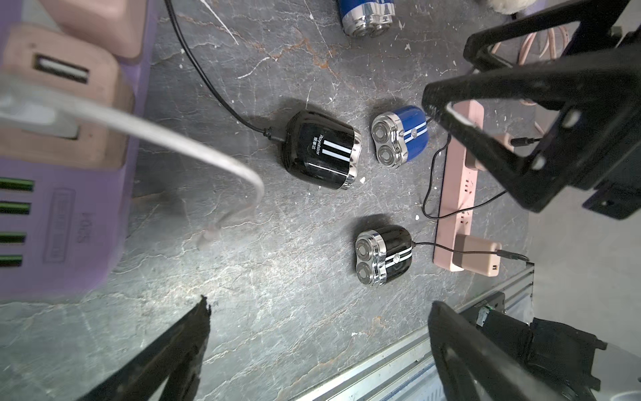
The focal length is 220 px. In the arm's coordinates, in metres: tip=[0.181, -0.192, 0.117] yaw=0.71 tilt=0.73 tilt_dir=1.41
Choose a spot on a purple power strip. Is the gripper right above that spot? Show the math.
Purple power strip: at (74, 224)
Going straight down, the gripper lands at: (247, 255)
Error right in the image ~ -0.089 m
Error up in the image ~ 0.037 m
Image right, in the arm's axes = (cos(yaw), sin(yaw)) = (cos(0.71), sin(0.71)) = (0.758, 0.652)
Image up, in the arm's axes = (-sin(yaw), cos(yaw)) = (-0.652, 0.758)
Move = error right * image right + error up * image up = -0.089 * (0.758, 0.652) + 0.037 * (-0.652, 0.758) = (-0.092, -0.030) m
Goal = tip + move = (0.181, -0.192) + (-0.092, -0.030) = (0.089, -0.222) m
Length of the move = sqrt((-0.092)**2 + (-0.030)**2) = 0.097 m
Lined up (within 0.02 m)? 0.097 >= 0.02, so no
